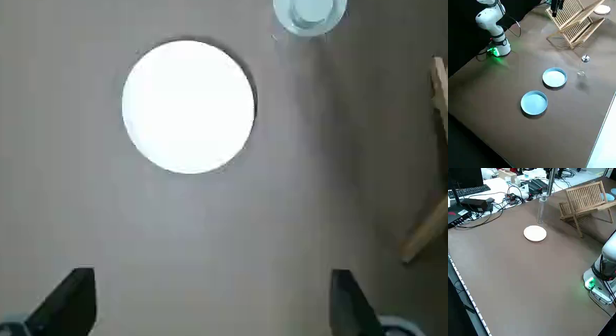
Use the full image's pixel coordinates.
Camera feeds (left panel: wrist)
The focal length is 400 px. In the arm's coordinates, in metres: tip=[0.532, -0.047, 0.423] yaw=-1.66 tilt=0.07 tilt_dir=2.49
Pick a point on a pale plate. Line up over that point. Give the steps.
Pale plate: at (188, 107)
Where the gripper would land: (246, 128)
Gap right in the image ≈ -0.082 m
Gap up in the image ≈ 0.029 m
Image right, in the arm's axes = (cos(yaw), sin(yaw)) = (cos(-1.66), sin(-1.66)) = (-0.089, -0.996)
Image up, in the arm's axes = (-sin(yaw), cos(yaw)) = (0.996, -0.089)
Move = gap right · image right + gap up · image up = -0.082 · (-0.089, -0.996) + 0.029 · (0.996, -0.089) = (0.036, 0.079) m
Goal = tip + move = (0.532, -0.047) + (0.036, 0.079) = (0.568, 0.032) m
Length of the move = √(0.036² + 0.079²) = 0.087 m
Lined up before moving (within 0.02 m)? 0.087 ≥ 0.02, so no
